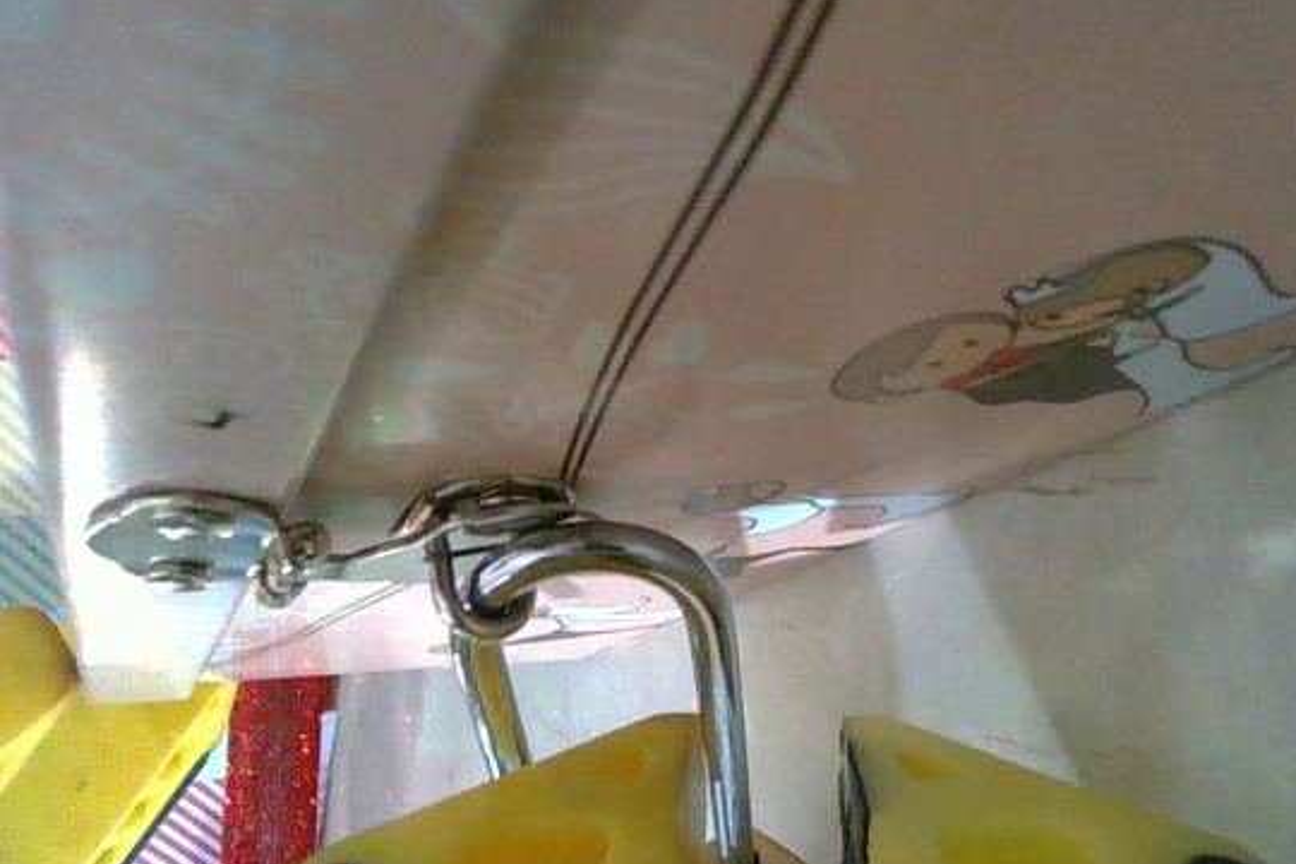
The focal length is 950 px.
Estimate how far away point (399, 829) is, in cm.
6.9
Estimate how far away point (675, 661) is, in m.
0.164
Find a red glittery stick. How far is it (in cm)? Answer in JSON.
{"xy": [274, 726], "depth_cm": 41.1}
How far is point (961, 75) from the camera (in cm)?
4.3
